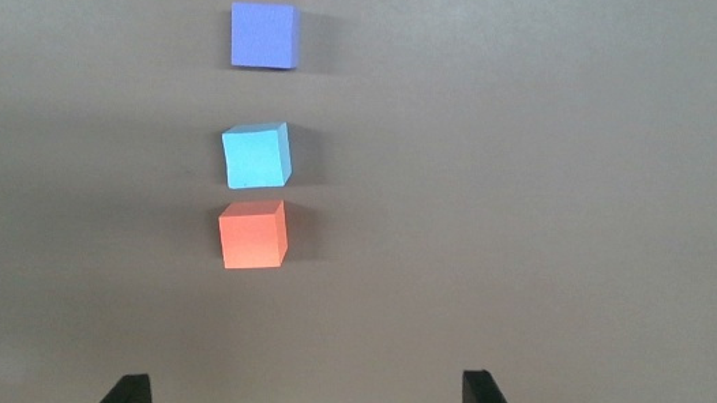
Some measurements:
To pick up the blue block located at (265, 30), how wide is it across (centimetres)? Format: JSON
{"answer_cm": 6.4}
